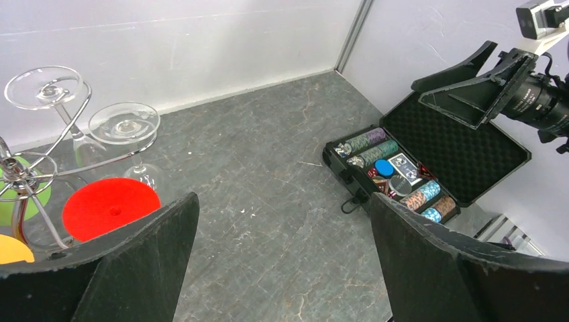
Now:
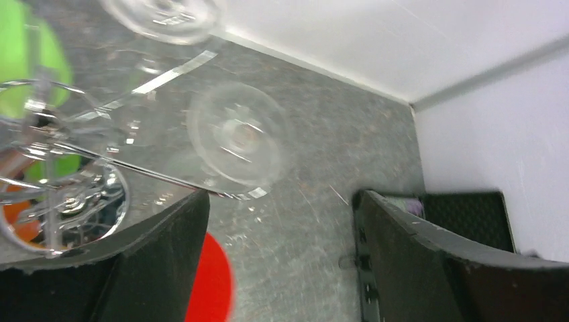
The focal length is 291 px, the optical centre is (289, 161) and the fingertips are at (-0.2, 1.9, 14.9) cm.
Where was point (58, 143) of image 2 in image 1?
[27, 178]
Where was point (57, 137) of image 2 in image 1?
[24, 175]
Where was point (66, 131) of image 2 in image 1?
[28, 171]
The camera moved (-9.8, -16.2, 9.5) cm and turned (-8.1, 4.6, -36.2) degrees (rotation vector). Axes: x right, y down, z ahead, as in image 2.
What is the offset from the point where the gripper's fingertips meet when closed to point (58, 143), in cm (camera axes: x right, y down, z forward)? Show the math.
In image 1: (27, 178)
Lens distortion: small
Without the rotation = (27, 178) rotated by (8.1, -4.6, 36.2) degrees = (30, -47)
Parallax in y = -47 - 143 = -190 px
Pixels from centre = -47 - 161 = -208 px
Depth = (focal length * move down - pixels from centre * move ahead) / parallax = (291 * (-16.2) - (-208) * 9.5) / (-190) = (-4714.2 - (-1976)) / (-190) = -2738.2 / (-190) = 14.4 cm
Right of the camera: about -11.6 cm
Down from the camera: about -0.9 cm
From the fingertips = (right, down, depth) - fingertips = (-11.6, -0.9, 14.4) - (-0.2, 1.9, 14.9) = (-11.4, -2.8, -0.5) cm
Between the fingers? no
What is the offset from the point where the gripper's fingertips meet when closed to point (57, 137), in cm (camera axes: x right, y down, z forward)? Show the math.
In image 1: (24, 175)
Lens distortion: small
Without the rotation = (24, 175) rotated by (8.1, -4.6, 36.2) degrees = (28, -52)
Parallax in y = -52 - 137 = -189 px
Pixels from centre = -52 - 161 = -213 px
Depth = (focal length * move down - pixels from centre * move ahead) / parallax = (291 * (-16.2) - (-213) * 9.5) / (-189) = (-4714.2 - (-2023.5)) / (-189) = -2690.7 / (-189) = 14.2 cm
Right of the camera: about -11.5 cm
Down from the camera: about -1.2 cm
From the fingertips = (right, down, depth) - fingertips = (-11.5, -1.2, 14.2) - (-0.2, 1.9, 14.9) = (-11.3, -3.1, -0.7) cm
Between the fingers? no
